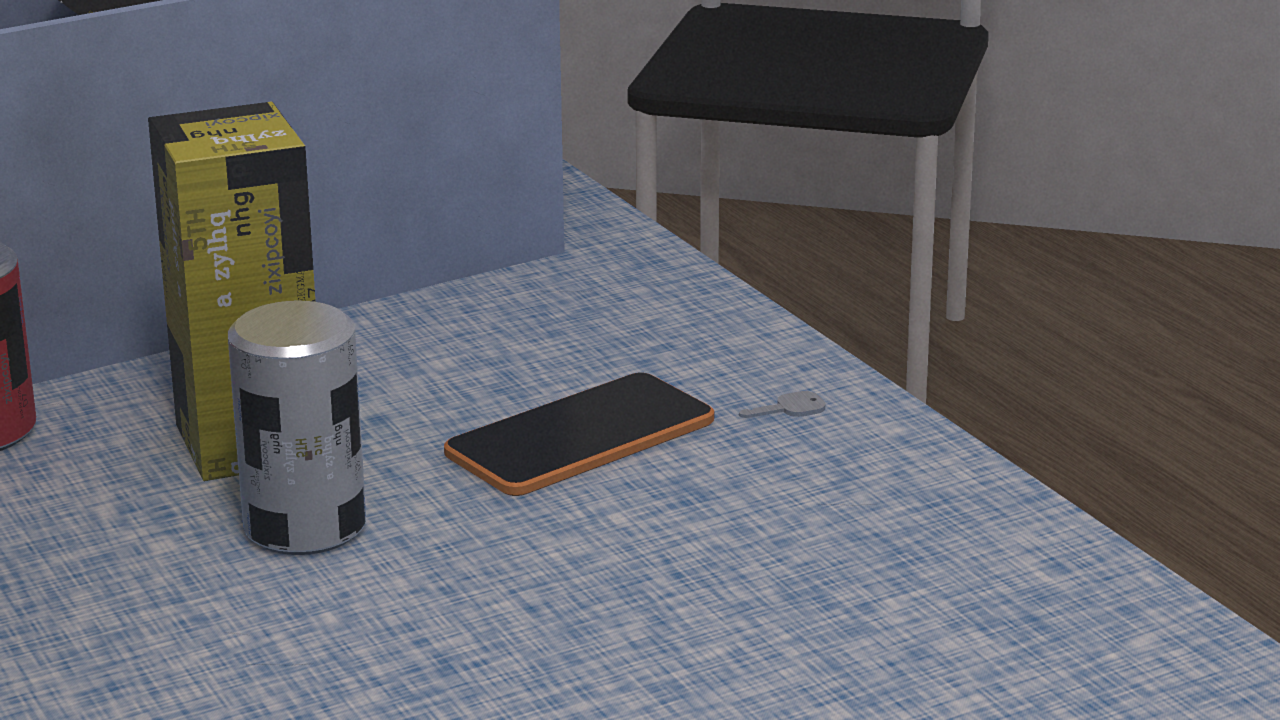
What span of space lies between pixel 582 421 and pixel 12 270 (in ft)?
1.094

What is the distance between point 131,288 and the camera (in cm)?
159.1

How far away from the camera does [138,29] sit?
153.1 centimetres

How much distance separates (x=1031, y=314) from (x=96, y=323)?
2527mm

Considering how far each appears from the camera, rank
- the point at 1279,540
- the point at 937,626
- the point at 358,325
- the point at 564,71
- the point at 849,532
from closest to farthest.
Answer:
the point at 937,626 < the point at 849,532 < the point at 358,325 < the point at 1279,540 < the point at 564,71

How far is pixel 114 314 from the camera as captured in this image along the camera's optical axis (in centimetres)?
159.1

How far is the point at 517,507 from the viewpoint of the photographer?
4.707ft

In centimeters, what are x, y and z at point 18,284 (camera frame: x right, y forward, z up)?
(-35.2, 148.2, 4.3)

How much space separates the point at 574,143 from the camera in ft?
14.431

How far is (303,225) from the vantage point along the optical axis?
55.99 inches

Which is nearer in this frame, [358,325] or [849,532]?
[849,532]

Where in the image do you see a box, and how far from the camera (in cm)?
(225, 252), 141.2 cm

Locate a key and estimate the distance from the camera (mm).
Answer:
(790, 405), 1539 mm

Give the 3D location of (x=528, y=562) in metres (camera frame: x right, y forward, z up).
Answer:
(-0.059, 1.380, -0.107)

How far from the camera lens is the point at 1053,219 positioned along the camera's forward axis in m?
4.238

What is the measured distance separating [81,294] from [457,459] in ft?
0.887

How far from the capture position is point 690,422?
151.1 cm

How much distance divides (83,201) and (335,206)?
168 mm

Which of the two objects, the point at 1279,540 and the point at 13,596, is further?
the point at 1279,540
